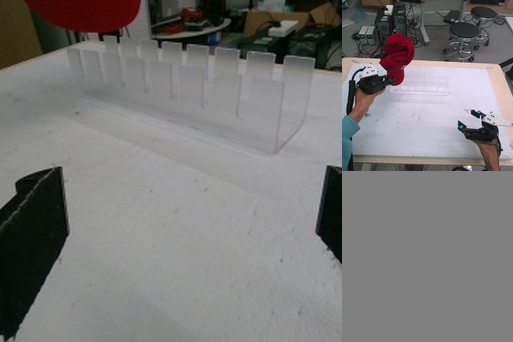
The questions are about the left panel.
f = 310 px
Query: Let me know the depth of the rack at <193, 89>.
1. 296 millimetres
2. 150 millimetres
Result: 1. 296 millimetres
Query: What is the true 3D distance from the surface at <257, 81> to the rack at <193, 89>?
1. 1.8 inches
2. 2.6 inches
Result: 2. 2.6 inches
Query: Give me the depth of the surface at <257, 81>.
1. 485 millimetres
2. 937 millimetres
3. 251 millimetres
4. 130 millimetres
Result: 3. 251 millimetres
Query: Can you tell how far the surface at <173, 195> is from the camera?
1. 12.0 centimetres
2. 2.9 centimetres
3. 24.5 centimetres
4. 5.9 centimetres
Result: 3. 24.5 centimetres
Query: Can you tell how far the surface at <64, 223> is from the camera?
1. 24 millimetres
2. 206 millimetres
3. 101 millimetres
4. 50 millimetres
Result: 3. 101 millimetres
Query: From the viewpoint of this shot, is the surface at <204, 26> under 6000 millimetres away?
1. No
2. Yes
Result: 2. Yes
